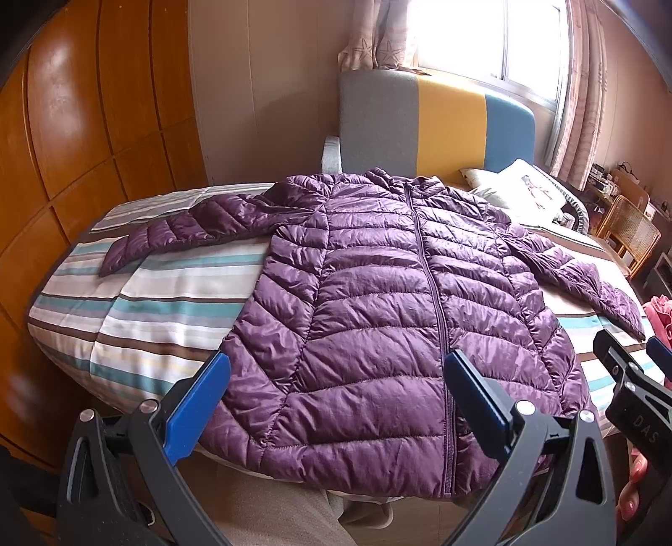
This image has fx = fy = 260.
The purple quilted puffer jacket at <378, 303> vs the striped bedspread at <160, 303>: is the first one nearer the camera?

Yes.

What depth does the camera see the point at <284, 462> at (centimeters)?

About 15.4 centimeters.

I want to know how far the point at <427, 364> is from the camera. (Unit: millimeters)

About 205 millimeters.

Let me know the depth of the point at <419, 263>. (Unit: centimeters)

About 30.8 centimeters.

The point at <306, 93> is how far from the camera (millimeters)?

About 1117 millimeters.

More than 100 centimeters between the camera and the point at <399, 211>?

No.

